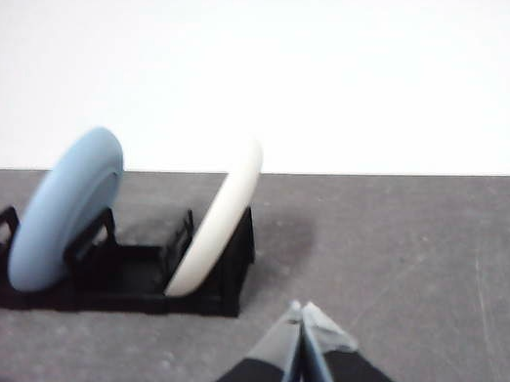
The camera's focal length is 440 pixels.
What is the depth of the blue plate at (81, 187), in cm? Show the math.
Actual span ≈ 18.0 cm
Edges: (13, 287), (114, 137)
Span in pixels = sqrt((114 - 13)^2 + (287 - 137)^2) = 181 px
Depth = focal length * actual span / span in pixels = 440 * 18.0 / 181 = 43.8 cm
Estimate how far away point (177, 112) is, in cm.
78.6
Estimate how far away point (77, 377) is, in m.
0.405
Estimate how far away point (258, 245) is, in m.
0.599
